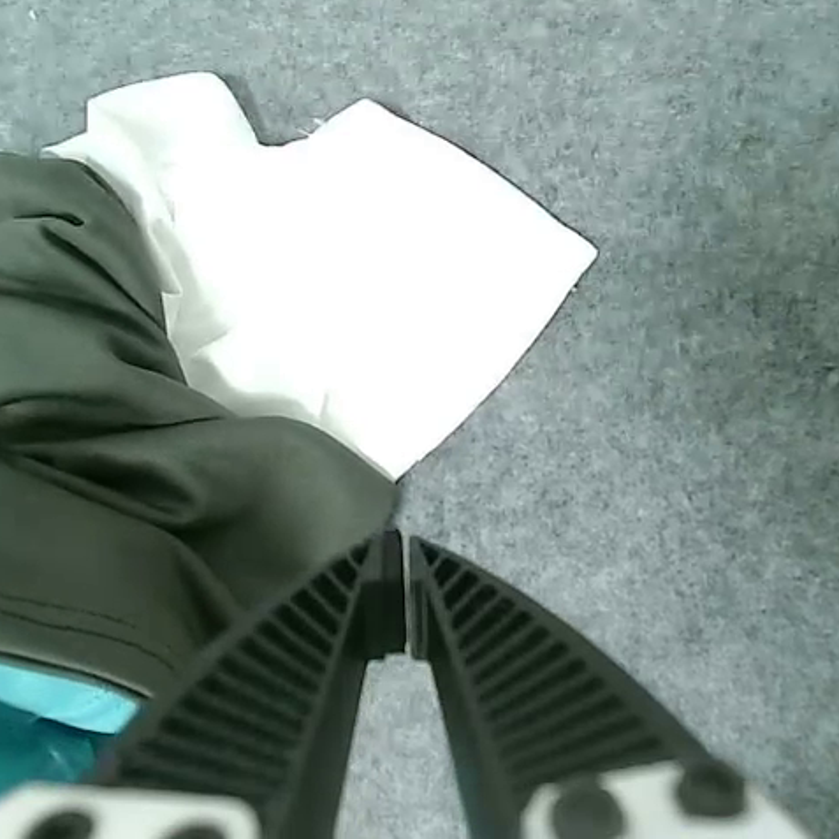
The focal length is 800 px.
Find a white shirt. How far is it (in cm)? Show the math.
Location: (364, 294)
Edge pixels: (96, 99), (494, 388)
Apparent size = √((494 − 96)² + (388 − 99)²) = 492 px
True size ≈ 17.1 cm
Distance = focal length × true size ÷ apparent size = 800 × 17.1 ÷ 492 = 27.8 cm
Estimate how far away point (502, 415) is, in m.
0.27
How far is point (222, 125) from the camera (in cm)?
27.5
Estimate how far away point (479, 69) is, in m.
0.27
